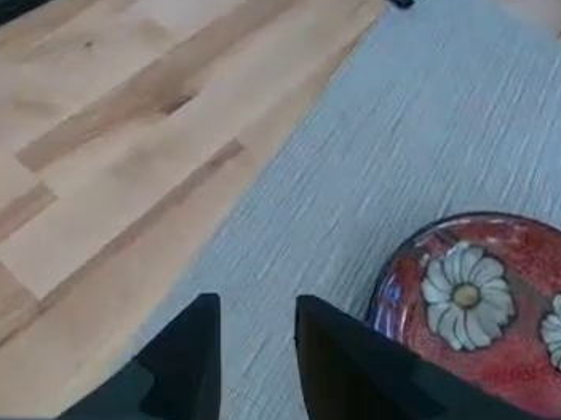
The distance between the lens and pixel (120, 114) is 36 cm.
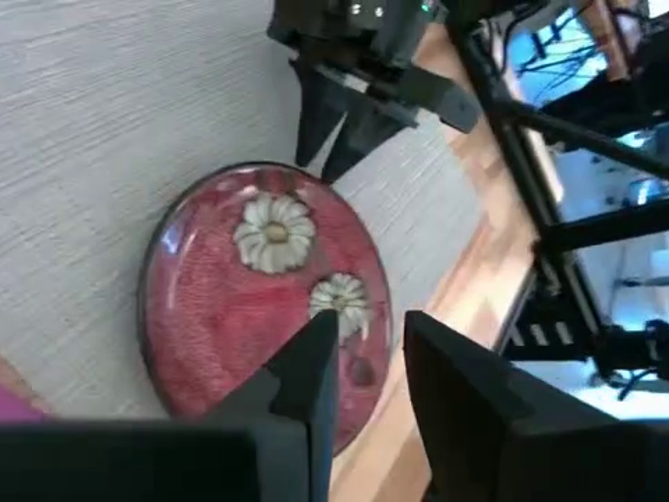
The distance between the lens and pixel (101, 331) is 26 cm.
